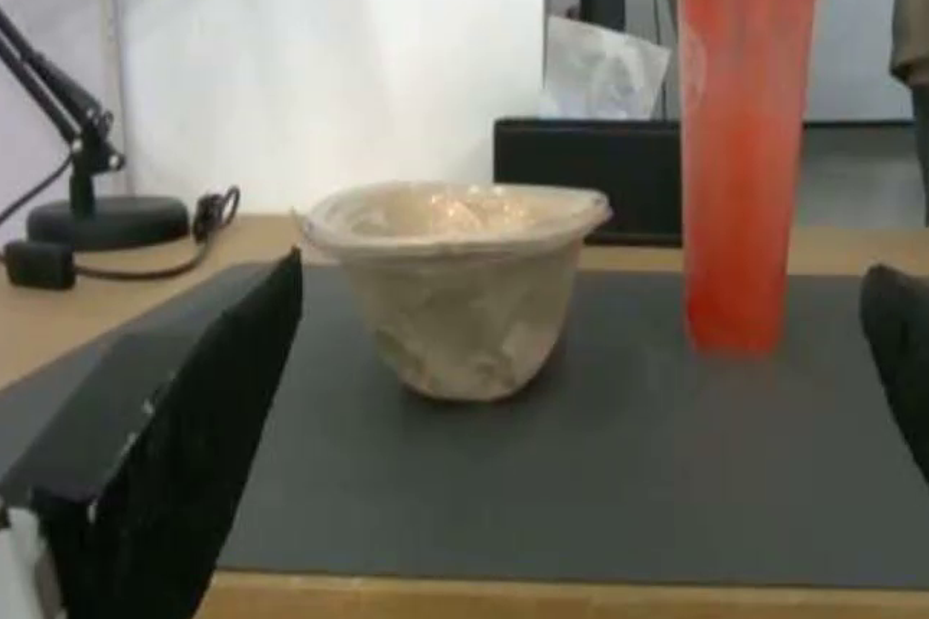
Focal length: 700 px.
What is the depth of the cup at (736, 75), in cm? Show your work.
Physical size ≈ 7.0 cm
Edges: (679, 69), (806, 84)
Size in pixels = √((806 − 679)² + (84 − 69)²) = 128 px
Distance = focal length × physical size ÷ size in pixels = 700 × 7.0 ÷ 128 = 38.3 cm
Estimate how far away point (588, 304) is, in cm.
50.4
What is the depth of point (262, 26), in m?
0.850
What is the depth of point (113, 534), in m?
0.076
